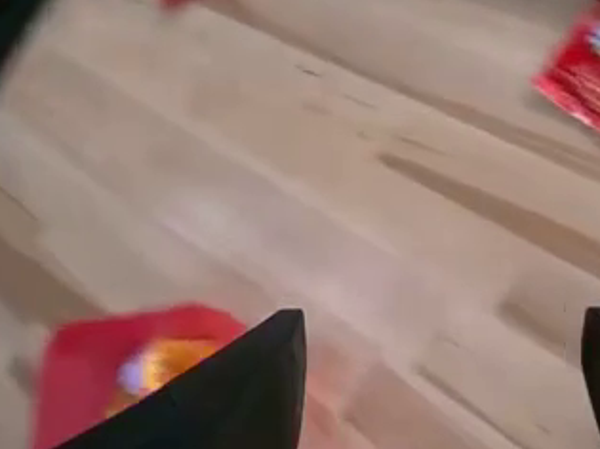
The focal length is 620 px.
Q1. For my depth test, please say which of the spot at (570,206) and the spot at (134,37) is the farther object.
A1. spot at (134,37)

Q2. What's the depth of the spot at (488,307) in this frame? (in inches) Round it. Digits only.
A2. 12

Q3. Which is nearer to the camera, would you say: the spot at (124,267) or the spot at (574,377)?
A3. spot at (574,377)

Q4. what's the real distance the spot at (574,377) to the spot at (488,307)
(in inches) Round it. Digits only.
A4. 2

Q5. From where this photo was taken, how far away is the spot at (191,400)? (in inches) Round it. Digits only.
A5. 3

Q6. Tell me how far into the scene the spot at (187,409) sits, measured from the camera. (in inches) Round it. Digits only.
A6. 3

